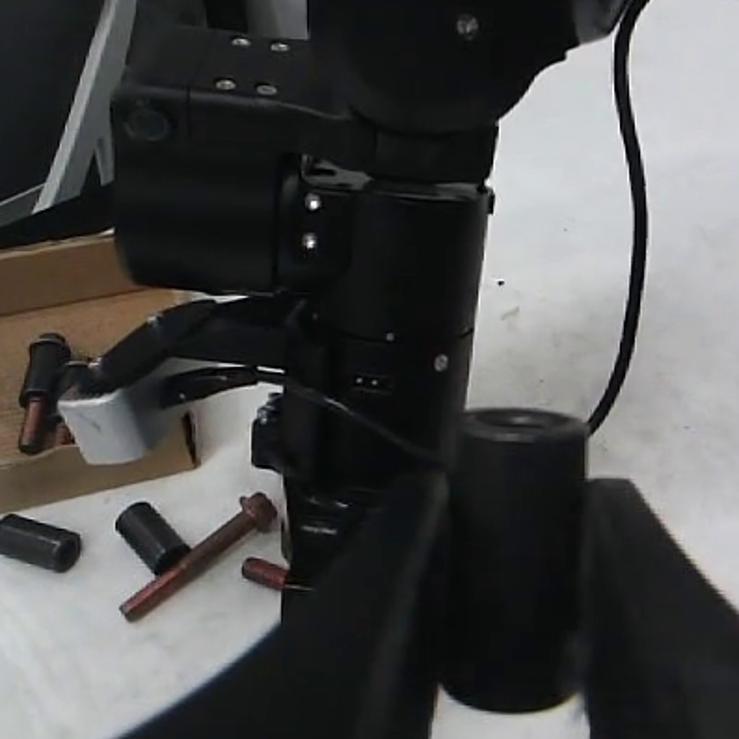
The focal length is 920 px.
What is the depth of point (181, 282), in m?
0.278
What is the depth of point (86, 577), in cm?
40.7
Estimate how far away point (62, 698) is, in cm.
36.5
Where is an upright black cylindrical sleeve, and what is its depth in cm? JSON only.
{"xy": [514, 587], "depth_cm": 10.8}
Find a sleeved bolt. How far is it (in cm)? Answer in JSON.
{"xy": [40, 388], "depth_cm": 47.2}
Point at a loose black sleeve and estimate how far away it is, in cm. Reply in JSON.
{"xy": [36, 542], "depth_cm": 40.2}
